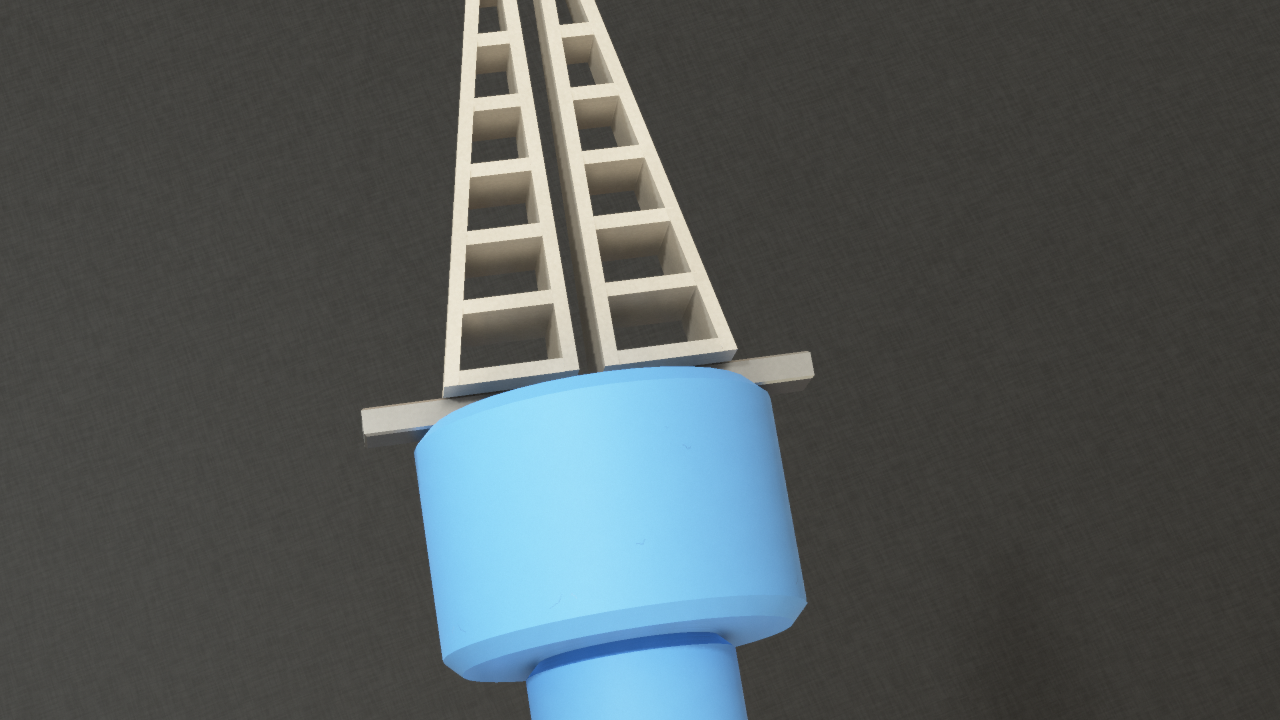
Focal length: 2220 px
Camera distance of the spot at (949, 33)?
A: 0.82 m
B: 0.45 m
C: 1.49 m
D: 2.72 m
C: 1.49 m

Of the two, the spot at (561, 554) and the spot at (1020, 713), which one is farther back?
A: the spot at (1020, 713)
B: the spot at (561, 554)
A: the spot at (1020, 713)

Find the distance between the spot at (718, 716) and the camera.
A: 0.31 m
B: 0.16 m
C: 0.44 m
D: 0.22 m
C: 0.44 m

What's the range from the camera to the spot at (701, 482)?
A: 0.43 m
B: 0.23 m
A: 0.43 m

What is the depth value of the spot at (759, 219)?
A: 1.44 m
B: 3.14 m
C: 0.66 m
A: 1.44 m

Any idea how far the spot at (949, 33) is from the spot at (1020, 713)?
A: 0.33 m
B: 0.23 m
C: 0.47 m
C: 0.47 m

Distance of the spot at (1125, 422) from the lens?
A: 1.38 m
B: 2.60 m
A: 1.38 m

